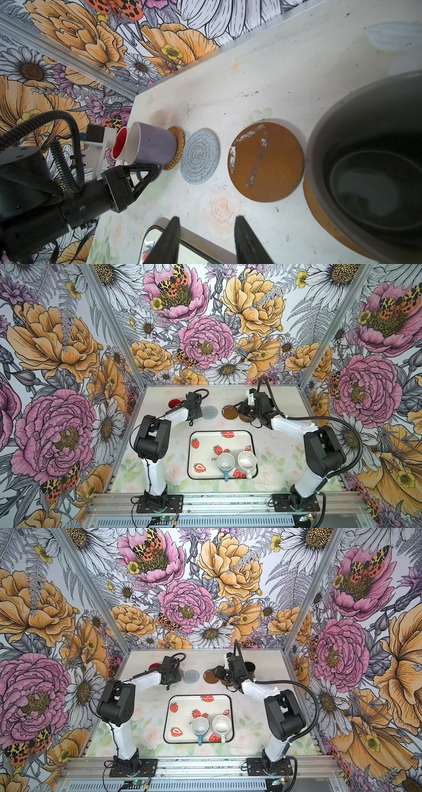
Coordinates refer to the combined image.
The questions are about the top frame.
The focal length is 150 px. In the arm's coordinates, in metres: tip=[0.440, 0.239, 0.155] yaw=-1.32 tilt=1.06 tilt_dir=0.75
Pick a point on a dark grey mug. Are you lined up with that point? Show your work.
Dark grey mug: pixel (365, 171)
Going straight down, the gripper lands at: (275, 215)
Gap right in the picture ≈ 0.097 m
Gap up in the picture ≈ 0.039 m
Picture right, in the arm's axes = (cos(yaw), sin(yaw)) = (cos(-1.32), sin(-1.32)) = (0.248, -0.969)
Picture up, in the arm's axes = (-sin(yaw), cos(yaw)) = (0.969, 0.248)
Move = gap right × picture right + gap up × picture up = 0.097 × (0.248, -0.969) + 0.039 × (0.969, 0.248) = (0.062, -0.084) m
Goal = tip + move = (0.440, 0.239) + (0.062, -0.084) = (0.502, 0.155) m
Length of the move = √(0.062² + (-0.084)²) = 0.104 m
Lined up (within 0.02 m)? 0.104 ≥ 0.02, so no
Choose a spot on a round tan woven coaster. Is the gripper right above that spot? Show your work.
Round tan woven coaster: pixel (179, 149)
Going straight down, the gripper lands at: (275, 215)
Gap right in the picture ≈ -0.190 m
Gap up in the picture ≈ 0.125 m
Picture right, in the arm's axes = (cos(yaw), sin(yaw)) = (cos(-1.32), sin(-1.32)) = (0.248, -0.969)
Picture up, in the arm's axes = (-sin(yaw), cos(yaw)) = (0.969, 0.248)
Move = gap right × picture right + gap up × picture up = -0.190 × (0.248, -0.969) + 0.125 × (0.969, 0.248) = (0.074, 0.215) m
Goal = tip + move = (0.440, 0.239) + (0.074, 0.215) = (0.514, 0.454) m
Length of the move = √(0.074² + 0.215²) = 0.227 m
Lined up (within 0.02 m)? 0.227 ≥ 0.02, so no
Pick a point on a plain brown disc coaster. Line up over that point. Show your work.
Plain brown disc coaster: pixel (266, 162)
Going straight down, the gripper lands at: (275, 215)
Gap right in the picture ≈ 0.003 m
Gap up in the picture ≈ 0.063 m
Picture right, in the arm's axes = (cos(yaw), sin(yaw)) = (cos(-1.32), sin(-1.32)) = (0.248, -0.969)
Picture up, in the arm's axes = (-sin(yaw), cos(yaw)) = (0.969, 0.248)
Move = gap right × picture right + gap up × picture up = 0.003 × (0.248, -0.969) + 0.063 × (0.969, 0.248) = (0.062, 0.013) m
Goal = tip + move = (0.440, 0.239) + (0.062, 0.013) = (0.502, 0.252) m
Length of the move = √(0.062² + 0.013²) = 0.063 m
Lined up before the move (within 0.02 m)? 0.063 ≥ 0.02, so no
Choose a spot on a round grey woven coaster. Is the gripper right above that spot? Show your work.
Round grey woven coaster: pixel (199, 155)
Going straight down, the gripper lands at: (275, 215)
Gap right in the picture ≈ -0.129 m
Gap up in the picture ≈ 0.100 m
Picture right, in the arm's axes = (cos(yaw), sin(yaw)) = (cos(-1.32), sin(-1.32)) = (0.248, -0.969)
Picture up, in the arm's axes = (-sin(yaw), cos(yaw)) = (0.969, 0.248)
Move = gap right × picture right + gap up × picture up = -0.129 × (0.248, -0.969) + 0.100 × (0.969, 0.248) = (0.065, 0.150) m
Goal = tip + move = (0.440, 0.239) + (0.065, 0.150) = (0.505, 0.389) m
Length of the move = √(0.065² + 0.150²) = 0.163 m
Lined up (within 0.02 m)? 0.163 ≥ 0.02, so no
